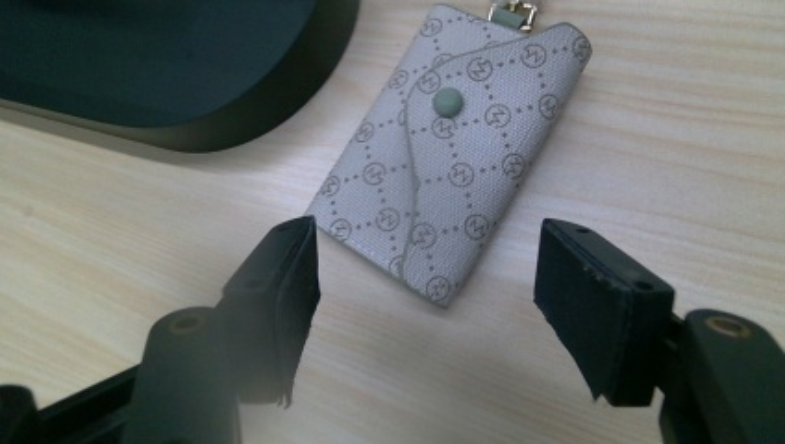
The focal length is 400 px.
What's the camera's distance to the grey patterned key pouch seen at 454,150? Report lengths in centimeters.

Around 13.8 cm.

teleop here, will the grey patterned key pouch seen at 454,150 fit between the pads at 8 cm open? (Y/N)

Y.

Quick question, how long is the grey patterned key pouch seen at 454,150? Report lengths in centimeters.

Roughly 9.9 cm.

